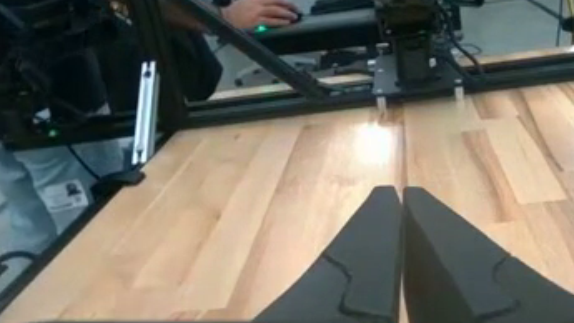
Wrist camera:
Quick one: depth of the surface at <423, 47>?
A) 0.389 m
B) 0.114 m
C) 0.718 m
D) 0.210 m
C)
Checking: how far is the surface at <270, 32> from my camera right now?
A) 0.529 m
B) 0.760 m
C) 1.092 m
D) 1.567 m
C)
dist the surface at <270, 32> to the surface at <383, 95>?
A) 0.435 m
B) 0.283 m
A)
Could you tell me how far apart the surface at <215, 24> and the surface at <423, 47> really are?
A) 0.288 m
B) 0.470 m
A)
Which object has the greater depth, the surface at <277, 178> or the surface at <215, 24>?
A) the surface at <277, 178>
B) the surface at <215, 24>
B)
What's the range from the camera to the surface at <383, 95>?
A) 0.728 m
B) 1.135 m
A)
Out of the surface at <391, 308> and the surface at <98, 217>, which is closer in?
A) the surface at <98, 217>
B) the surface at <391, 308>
B)
